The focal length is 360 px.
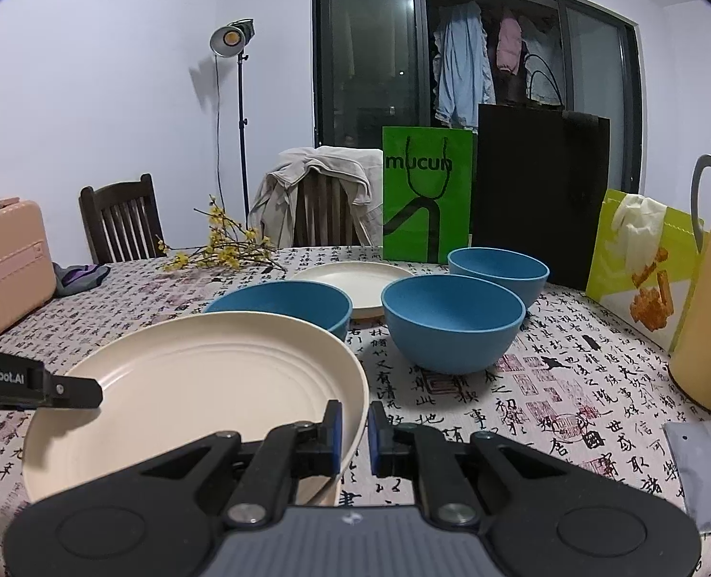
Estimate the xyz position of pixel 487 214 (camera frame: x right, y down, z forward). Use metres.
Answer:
(0.256, -0.148, 0.656)

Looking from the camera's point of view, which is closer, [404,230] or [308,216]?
[404,230]

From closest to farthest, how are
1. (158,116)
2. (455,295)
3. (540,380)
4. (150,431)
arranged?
1. (150,431)
2. (540,380)
3. (455,295)
4. (158,116)

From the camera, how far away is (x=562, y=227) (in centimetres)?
57.7

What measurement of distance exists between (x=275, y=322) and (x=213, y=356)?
4.7 cm

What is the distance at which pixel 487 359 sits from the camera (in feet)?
1.052

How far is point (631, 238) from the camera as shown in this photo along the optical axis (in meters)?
0.425

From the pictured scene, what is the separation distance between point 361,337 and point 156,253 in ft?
3.933

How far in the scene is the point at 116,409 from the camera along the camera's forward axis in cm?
16.5

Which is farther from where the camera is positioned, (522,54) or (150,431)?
(522,54)

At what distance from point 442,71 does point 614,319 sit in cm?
263.5

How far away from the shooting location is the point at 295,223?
1.448 m

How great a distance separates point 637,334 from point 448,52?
2760 mm

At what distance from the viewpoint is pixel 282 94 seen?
1.823 meters

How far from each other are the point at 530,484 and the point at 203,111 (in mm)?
2208

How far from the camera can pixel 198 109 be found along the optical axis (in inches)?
66.78

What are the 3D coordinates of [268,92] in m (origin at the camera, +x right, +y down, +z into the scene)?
(-0.487, -1.129, 1.771)

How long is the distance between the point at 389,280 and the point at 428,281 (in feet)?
0.628

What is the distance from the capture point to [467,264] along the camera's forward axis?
55.5 cm

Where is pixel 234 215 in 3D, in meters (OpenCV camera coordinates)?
(-0.686, -0.427, 1.935)

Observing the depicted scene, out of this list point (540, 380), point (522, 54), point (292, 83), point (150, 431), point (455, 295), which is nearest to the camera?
point (150, 431)

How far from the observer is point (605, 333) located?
0.434m

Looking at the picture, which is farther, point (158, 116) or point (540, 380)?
point (158, 116)
